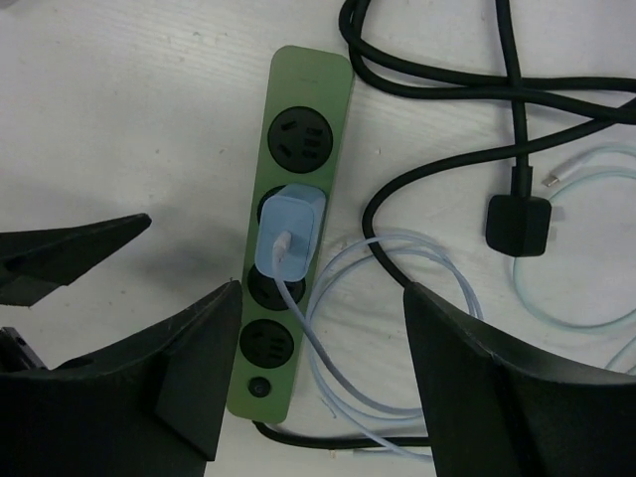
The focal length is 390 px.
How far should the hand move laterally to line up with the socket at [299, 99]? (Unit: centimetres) Measured left/right from the fingertips, the socket at [299, 99] sits 1.3 cm left.
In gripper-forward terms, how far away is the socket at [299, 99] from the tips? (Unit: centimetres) In the pointing direction, the distance still to close between the jaws and the socket at [299, 99] is 11.6 cm.
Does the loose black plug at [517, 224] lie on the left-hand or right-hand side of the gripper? In the photo, the loose black plug at [517, 224] is found to the right of the gripper.
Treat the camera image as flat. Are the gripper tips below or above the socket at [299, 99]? The gripper tips appear below the socket at [299, 99] in the camera image.
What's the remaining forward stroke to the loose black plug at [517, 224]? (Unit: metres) In the pointing direction, the distance still to close between the jaws and the loose black plug at [517, 224] is 0.068 m.
